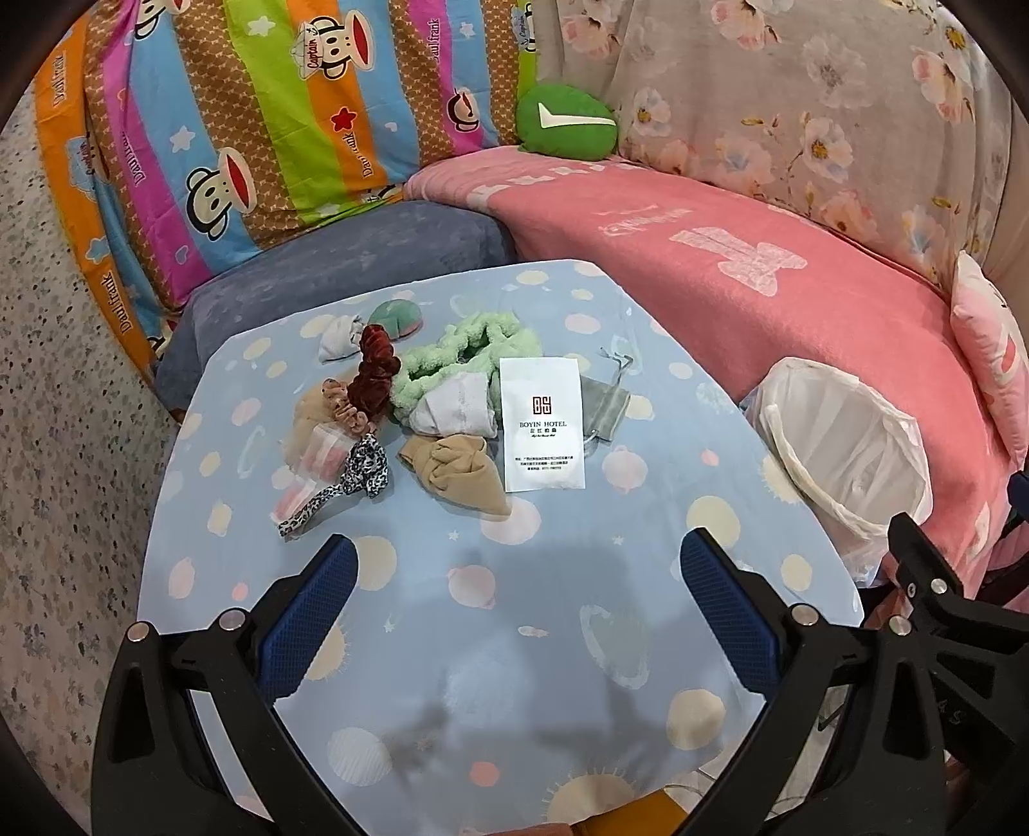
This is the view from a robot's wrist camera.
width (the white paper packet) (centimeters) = 7
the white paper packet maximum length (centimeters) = 11
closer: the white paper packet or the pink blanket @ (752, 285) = white paper packet
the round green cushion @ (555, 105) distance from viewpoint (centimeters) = 102
